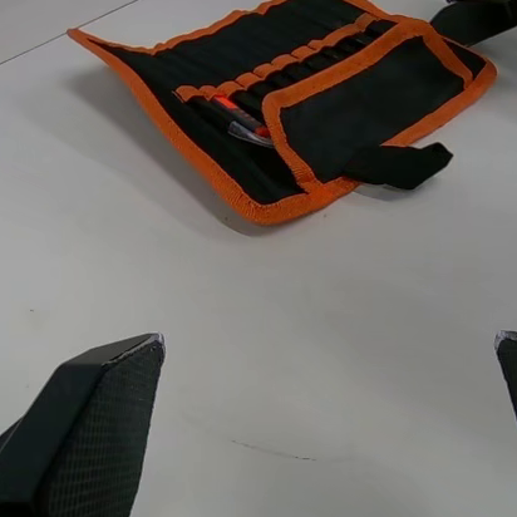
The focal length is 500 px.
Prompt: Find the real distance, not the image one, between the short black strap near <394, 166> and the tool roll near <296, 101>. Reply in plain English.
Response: The real-world distance between the short black strap near <394, 166> and the tool roll near <296, 101> is approximately 0.063 m.

